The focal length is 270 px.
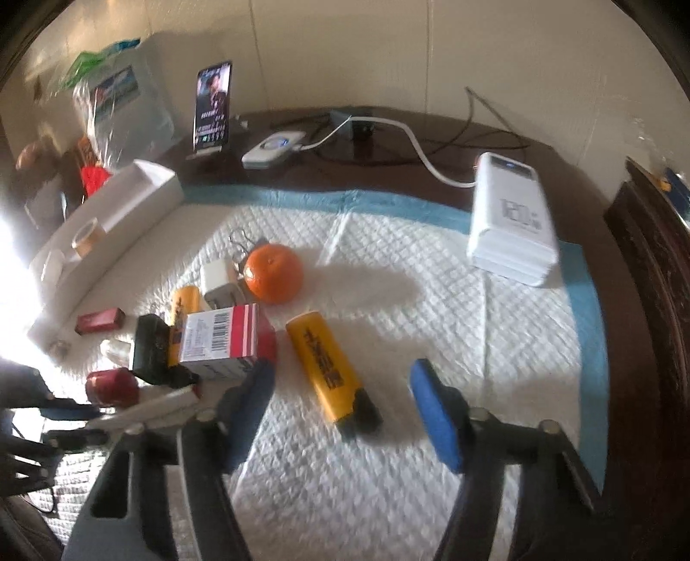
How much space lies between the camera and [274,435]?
128 millimetres

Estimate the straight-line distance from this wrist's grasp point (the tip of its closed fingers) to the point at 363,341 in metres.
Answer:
0.034

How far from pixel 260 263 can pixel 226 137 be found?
1.095 ft

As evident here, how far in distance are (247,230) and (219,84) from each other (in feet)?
1.042

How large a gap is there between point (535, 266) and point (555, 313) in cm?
4.1

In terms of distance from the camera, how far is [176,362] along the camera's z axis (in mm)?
143

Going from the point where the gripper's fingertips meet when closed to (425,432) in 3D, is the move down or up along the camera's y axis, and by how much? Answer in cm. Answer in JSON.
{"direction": "down", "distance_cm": 4.0}

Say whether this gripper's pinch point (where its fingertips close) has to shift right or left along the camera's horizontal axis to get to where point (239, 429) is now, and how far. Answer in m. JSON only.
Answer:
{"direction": "left", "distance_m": 0.036}

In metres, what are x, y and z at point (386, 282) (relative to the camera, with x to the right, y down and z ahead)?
(0.031, -0.006, 0.186)

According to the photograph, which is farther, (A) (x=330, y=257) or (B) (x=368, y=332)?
(A) (x=330, y=257)

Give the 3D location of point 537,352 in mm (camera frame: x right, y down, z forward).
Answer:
(132, 42, 141)

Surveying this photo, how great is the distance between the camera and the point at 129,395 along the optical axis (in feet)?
0.421

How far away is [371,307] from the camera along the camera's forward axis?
175 mm

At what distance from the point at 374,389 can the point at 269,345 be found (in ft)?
0.214

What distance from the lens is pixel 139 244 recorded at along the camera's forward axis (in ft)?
0.805

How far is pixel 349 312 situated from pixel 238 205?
180 mm

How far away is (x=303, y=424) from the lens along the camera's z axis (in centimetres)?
13.2

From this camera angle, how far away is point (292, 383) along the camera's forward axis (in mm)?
147

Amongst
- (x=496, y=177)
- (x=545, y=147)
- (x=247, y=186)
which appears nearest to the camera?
(x=496, y=177)

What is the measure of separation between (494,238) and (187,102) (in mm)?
876

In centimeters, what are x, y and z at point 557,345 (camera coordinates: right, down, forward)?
(15.2, 3.9, 14.0)

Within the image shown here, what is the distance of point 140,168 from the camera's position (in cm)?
34.8

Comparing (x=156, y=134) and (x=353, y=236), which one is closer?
(x=353, y=236)

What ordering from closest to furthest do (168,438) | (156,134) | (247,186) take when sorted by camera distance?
(168,438) < (247,186) < (156,134)

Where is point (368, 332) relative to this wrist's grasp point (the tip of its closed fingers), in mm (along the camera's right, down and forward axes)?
(15, -11, 35)

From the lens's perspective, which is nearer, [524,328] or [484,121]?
[524,328]

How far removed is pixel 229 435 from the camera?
0.070 meters
